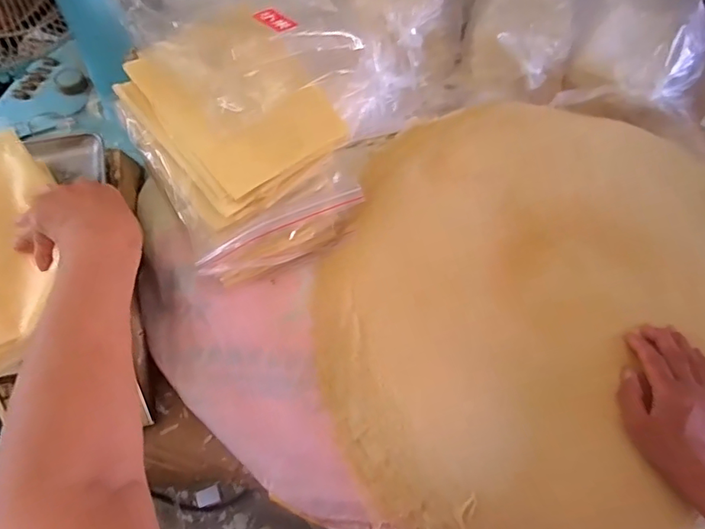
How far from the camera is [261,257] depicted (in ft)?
1.678

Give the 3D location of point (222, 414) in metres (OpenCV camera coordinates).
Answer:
(-0.132, 0.155, 0.466)

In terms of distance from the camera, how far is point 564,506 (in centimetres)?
40.7

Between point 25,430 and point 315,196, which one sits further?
point 315,196

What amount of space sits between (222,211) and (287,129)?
106 millimetres

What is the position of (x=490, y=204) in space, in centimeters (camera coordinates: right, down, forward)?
(16.2, -6.8, 53.1)

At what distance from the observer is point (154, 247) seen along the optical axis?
0.553m

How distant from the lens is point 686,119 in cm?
62.2

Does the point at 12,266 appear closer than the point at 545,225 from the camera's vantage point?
Yes

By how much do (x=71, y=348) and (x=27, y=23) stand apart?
0.482 meters

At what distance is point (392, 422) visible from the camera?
16.86 inches

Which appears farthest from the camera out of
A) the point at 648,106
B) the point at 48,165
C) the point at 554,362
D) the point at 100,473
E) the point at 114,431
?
the point at 648,106

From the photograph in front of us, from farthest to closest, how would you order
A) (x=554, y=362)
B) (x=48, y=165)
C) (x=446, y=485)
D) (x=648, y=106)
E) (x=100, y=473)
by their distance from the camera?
(x=648, y=106), (x=48, y=165), (x=554, y=362), (x=446, y=485), (x=100, y=473)

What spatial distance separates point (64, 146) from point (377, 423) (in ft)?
1.481

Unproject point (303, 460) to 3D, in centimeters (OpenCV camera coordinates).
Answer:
(-4.7, 19.3, 43.9)

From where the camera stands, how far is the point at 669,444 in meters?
0.392

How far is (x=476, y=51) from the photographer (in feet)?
2.194

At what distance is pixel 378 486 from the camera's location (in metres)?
0.424

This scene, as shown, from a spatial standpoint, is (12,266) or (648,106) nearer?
(12,266)

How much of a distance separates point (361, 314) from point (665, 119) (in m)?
0.495

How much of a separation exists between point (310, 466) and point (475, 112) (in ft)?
1.703

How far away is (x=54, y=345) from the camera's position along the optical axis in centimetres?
28.6

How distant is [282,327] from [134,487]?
260 mm
